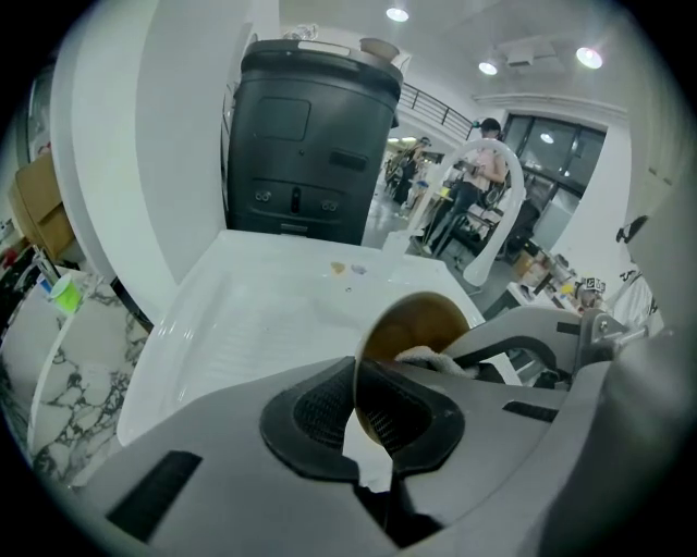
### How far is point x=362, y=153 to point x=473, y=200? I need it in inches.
58.9

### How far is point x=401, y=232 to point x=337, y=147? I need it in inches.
13.4

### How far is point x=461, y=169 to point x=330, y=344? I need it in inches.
78.1

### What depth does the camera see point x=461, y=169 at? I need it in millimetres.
1339

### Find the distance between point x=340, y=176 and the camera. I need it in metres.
0.496

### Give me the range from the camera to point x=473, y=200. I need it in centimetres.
133.9

